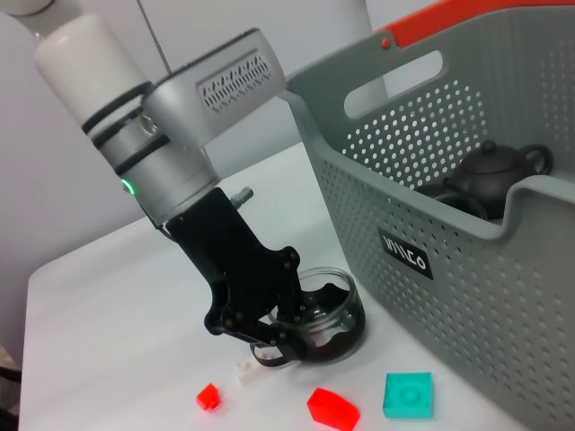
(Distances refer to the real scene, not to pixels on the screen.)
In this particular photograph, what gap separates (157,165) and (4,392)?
1.74 metres

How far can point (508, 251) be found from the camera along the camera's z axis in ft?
0.82

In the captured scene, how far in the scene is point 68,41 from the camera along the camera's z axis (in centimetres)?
33.1

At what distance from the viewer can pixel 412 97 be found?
52.1 cm

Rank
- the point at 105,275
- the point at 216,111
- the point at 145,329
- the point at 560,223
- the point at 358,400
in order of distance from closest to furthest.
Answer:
the point at 560,223, the point at 216,111, the point at 358,400, the point at 145,329, the point at 105,275

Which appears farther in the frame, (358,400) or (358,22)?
(358,22)

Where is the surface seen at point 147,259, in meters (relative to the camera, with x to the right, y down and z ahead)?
(-0.180, 0.051, 0.676)

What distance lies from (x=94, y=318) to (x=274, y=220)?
0.23m

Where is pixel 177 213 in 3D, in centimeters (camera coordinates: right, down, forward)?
(-7.5, -0.3, 35.2)

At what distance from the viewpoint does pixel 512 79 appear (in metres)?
0.53

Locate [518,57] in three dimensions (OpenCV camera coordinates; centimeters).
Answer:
(21.2, -15.2, 51.7)

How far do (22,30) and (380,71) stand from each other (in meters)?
0.46

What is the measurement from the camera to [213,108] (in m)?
0.31

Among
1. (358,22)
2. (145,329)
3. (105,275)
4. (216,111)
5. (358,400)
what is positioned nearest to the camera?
(216,111)

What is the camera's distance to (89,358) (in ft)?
1.78

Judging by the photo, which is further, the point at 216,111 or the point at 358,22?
the point at 358,22

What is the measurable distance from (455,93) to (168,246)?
15.16 inches

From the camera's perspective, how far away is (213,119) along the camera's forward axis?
1.029 ft

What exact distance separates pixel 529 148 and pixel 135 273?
459 mm

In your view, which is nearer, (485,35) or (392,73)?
(485,35)

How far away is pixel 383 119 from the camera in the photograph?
51.5cm

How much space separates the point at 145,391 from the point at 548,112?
0.45 m

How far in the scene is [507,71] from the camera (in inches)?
20.85
